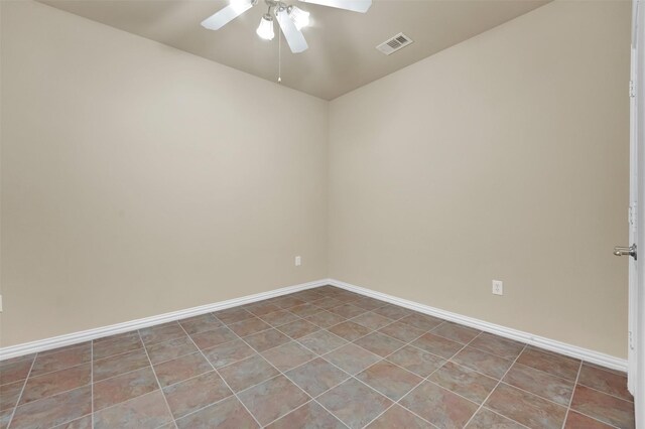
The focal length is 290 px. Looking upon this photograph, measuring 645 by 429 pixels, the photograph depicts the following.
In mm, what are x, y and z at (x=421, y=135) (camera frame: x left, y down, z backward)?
(-987, -787, -2885)

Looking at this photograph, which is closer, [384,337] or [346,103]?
[384,337]

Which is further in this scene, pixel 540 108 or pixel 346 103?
pixel 346 103

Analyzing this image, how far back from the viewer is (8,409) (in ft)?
4.93

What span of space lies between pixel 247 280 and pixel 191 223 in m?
0.87

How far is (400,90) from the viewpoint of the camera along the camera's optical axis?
3078 millimetres

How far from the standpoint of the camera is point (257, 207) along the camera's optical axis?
10.8ft

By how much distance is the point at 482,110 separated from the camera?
8.07ft

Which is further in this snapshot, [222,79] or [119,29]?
[222,79]

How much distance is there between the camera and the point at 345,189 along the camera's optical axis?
372cm

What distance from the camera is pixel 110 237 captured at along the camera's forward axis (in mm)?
2393

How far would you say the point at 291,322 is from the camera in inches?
104

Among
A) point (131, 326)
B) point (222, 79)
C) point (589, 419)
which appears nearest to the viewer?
point (589, 419)

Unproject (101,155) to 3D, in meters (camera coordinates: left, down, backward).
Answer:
(1.79, -0.48, -2.35)

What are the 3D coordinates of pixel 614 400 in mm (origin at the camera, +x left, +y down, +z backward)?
(-1567, 999, -1559)

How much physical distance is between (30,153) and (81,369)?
61.0 inches

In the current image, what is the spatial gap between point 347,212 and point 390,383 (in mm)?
2224

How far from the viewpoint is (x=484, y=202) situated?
245 centimetres

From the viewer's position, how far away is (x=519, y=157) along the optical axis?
225cm

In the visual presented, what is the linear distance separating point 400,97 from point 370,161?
753 mm

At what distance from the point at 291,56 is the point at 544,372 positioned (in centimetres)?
322

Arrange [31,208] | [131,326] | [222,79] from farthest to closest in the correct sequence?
[222,79], [131,326], [31,208]

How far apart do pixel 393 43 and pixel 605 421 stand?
2.90m
